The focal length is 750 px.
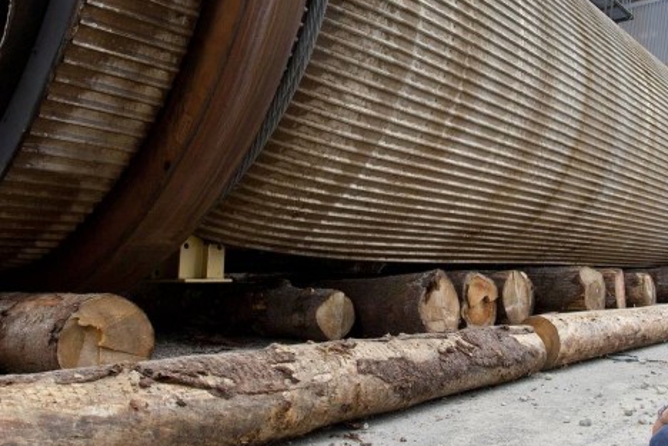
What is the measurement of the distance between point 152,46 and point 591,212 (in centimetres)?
396

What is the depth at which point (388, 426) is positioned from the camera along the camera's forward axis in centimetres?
316

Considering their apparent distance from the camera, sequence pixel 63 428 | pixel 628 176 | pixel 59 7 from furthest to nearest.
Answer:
pixel 628 176 → pixel 59 7 → pixel 63 428

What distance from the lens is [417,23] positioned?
3539 mm

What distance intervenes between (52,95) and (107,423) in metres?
1.12

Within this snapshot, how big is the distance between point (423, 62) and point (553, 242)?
249 cm

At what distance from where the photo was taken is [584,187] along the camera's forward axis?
537cm

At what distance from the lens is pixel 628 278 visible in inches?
257

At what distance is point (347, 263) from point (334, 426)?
1420 mm

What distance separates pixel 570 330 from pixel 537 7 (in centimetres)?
205

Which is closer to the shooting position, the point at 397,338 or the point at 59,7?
the point at 59,7

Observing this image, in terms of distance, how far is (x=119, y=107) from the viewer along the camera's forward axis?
2.86 metres

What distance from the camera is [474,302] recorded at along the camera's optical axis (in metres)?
4.50

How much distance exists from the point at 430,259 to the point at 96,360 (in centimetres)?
218

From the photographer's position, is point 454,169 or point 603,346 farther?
point 603,346

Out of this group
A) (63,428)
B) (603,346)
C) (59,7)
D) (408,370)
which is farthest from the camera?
(603,346)

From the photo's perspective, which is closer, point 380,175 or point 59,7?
point 59,7

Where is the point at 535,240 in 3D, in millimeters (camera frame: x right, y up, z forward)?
(1470, -128, 5336)

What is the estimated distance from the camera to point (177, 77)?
115 inches

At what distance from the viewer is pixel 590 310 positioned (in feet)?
17.4

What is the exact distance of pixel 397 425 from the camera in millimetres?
3188

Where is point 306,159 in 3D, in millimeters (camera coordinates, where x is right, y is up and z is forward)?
(-117, 288, 3359)

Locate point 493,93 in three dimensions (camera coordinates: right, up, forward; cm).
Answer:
(90, 73, 411)
